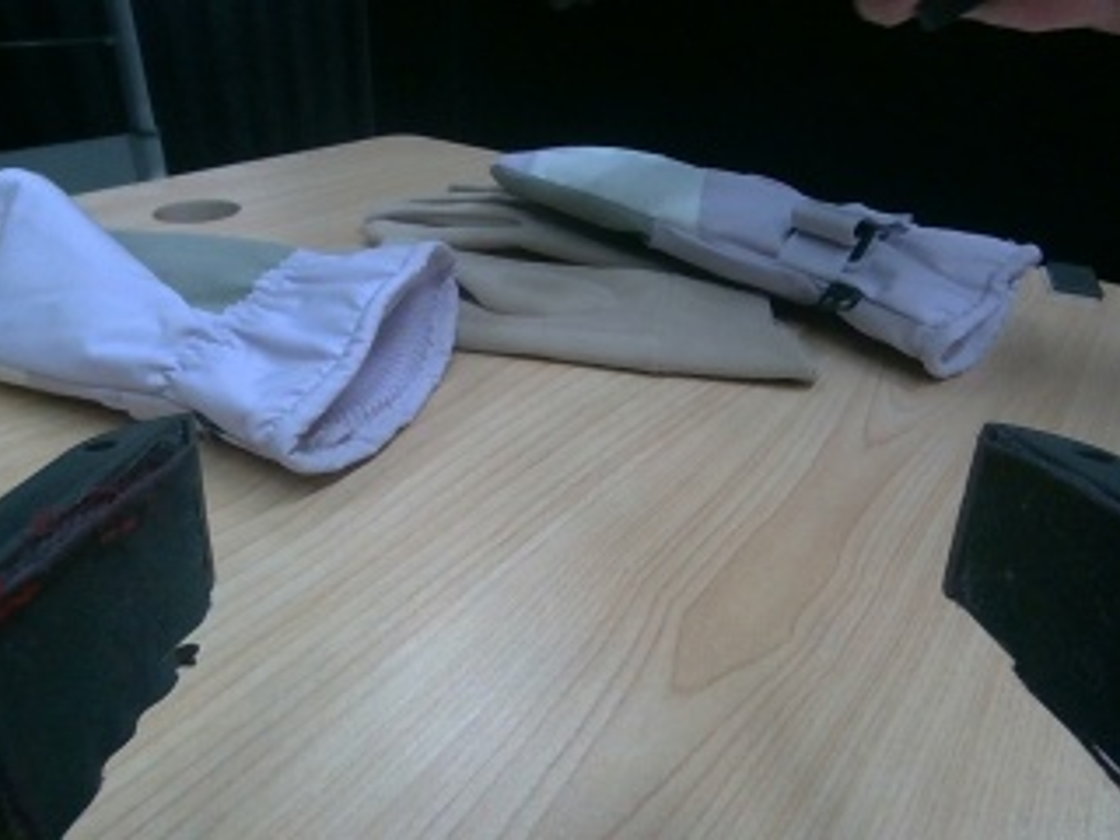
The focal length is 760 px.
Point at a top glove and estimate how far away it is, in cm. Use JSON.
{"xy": [918, 285], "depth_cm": 28.9}
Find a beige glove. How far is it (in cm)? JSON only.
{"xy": [596, 306], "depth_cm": 34.2}
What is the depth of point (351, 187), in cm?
50.2
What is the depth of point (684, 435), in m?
0.251
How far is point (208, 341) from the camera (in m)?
0.235
